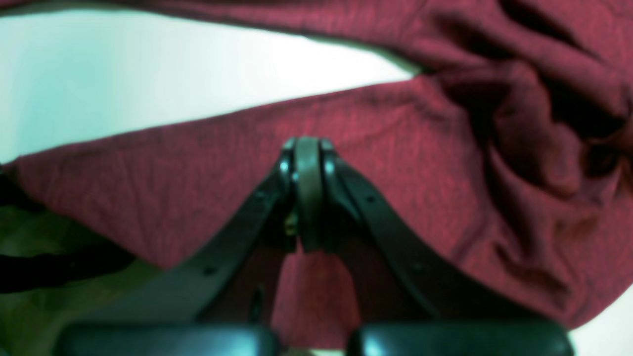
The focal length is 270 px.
<question>At what distance from the camera does point 120,67 appear? Roughly is fine. Spell it out.</question>
<answer>Fifteen centimetres.</answer>
<question>How far are point 120,67 and point 564,167 from each other? Roughly is fine. Spell it out.</question>
<answer>Twenty-three centimetres.</answer>
<question>Tell me how far into the scene point 196,163 sits, measured from the camera. Roughly is fine. Spell it out.</question>
<answer>Fourteen centimetres.</answer>
<question>Work out whether point 552,133 or point 154,17 is the more distant one.</question>
<answer>Point 154,17.</answer>
